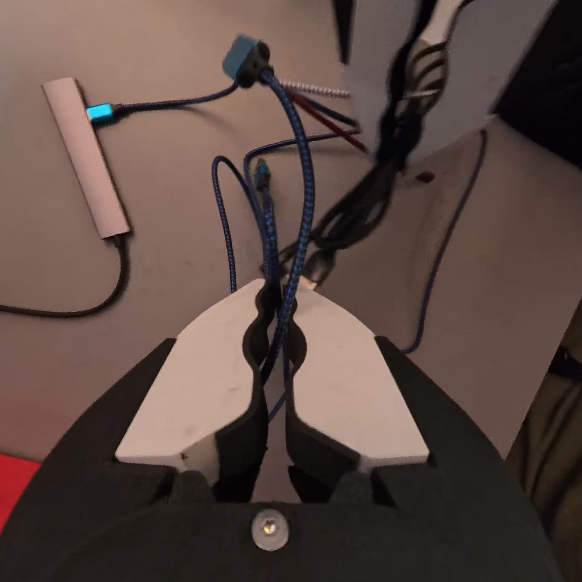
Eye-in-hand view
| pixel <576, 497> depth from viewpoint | 294 mm |
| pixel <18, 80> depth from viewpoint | 216 mm |
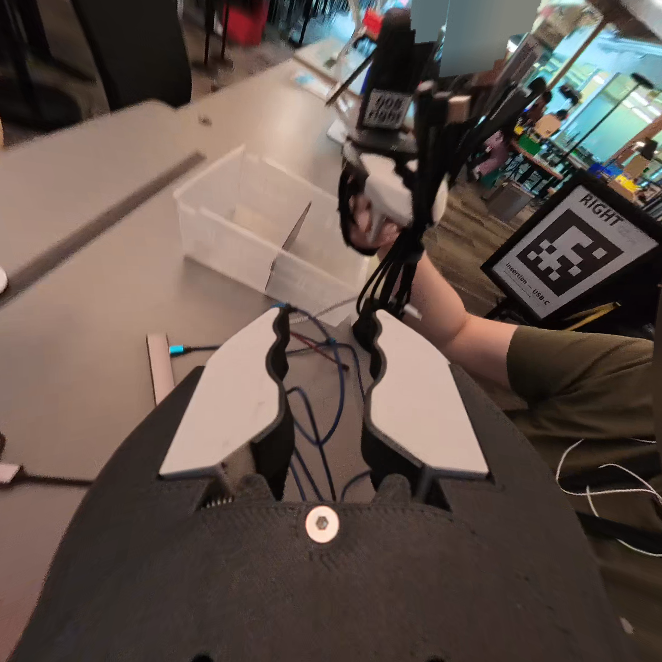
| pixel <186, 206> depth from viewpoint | 358 mm |
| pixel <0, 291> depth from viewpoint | 296 mm |
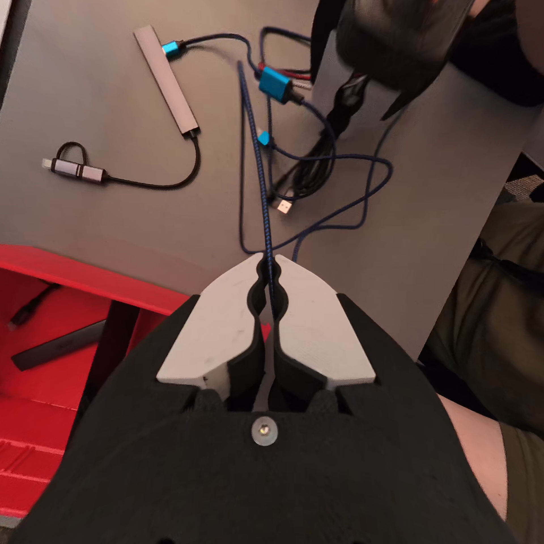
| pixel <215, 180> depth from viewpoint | 270 mm |
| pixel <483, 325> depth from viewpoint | 329 mm |
